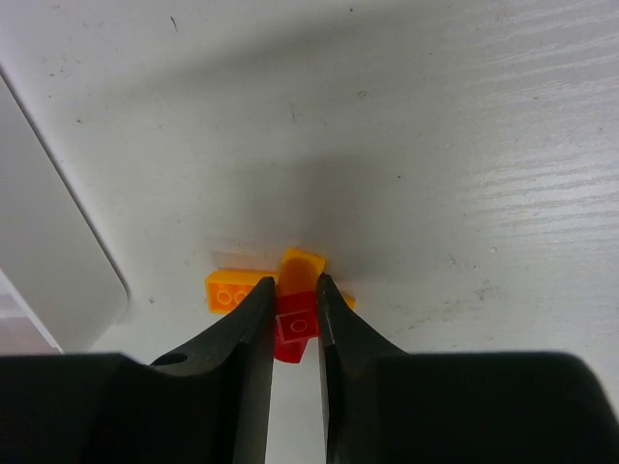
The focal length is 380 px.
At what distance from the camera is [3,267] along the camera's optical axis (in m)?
0.14

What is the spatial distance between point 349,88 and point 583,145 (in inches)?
2.68

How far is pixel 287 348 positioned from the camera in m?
0.15

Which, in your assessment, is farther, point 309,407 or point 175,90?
point 309,407

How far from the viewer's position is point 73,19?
0.415 ft

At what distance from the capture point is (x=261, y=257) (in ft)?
0.52

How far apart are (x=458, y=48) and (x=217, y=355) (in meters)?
0.10

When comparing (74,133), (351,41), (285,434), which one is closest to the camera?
(351,41)

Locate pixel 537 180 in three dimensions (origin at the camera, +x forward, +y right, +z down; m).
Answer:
(0.114, 0.068, -0.016)

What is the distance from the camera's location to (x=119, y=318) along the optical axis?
8.19 inches

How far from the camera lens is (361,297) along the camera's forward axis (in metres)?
0.15

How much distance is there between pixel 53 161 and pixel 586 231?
20.3cm

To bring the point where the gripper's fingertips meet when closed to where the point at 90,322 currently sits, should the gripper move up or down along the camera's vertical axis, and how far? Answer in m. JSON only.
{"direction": "down", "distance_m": 0.020}

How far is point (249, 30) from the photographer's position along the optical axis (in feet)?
0.37

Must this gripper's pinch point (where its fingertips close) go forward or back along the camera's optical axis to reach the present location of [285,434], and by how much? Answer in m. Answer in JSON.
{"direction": "forward", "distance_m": 0.074}

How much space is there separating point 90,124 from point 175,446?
0.14 m

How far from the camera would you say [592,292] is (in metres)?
0.13

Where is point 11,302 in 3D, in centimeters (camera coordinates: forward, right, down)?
(21.7, -17.3, 3.9)

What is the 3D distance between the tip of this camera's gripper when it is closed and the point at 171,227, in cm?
6.0

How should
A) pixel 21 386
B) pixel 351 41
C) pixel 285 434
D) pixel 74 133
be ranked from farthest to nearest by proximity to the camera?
pixel 285 434
pixel 74 133
pixel 351 41
pixel 21 386

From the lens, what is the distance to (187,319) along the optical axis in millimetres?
192

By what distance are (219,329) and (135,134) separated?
3.56 inches

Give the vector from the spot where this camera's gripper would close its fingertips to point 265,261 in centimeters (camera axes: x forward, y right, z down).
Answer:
(0.9, -1.4, -0.8)

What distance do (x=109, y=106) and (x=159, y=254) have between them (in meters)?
0.07

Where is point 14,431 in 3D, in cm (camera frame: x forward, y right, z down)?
(3.0, -2.4, 1.6)

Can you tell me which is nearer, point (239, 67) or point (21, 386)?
point (21, 386)

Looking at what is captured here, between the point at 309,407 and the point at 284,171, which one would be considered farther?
the point at 309,407
